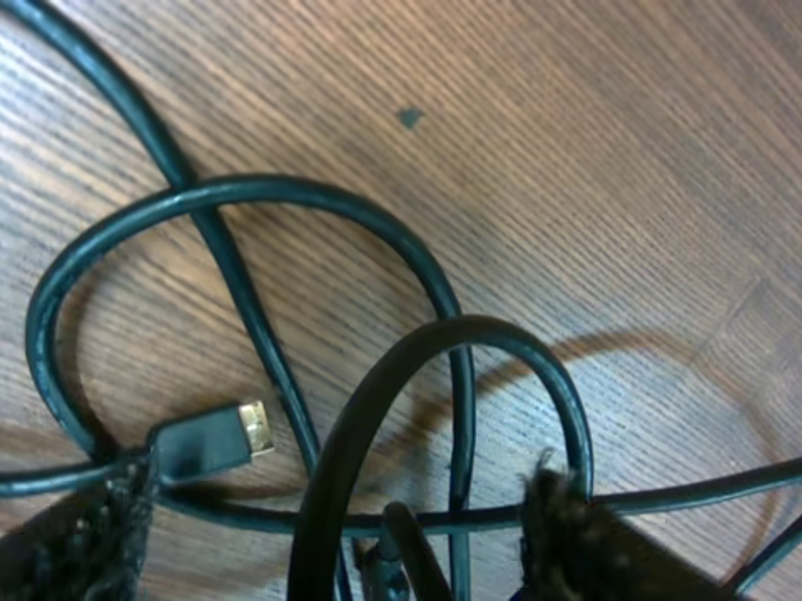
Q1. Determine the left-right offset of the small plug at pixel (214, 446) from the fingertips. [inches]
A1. Left 1.2 inches.

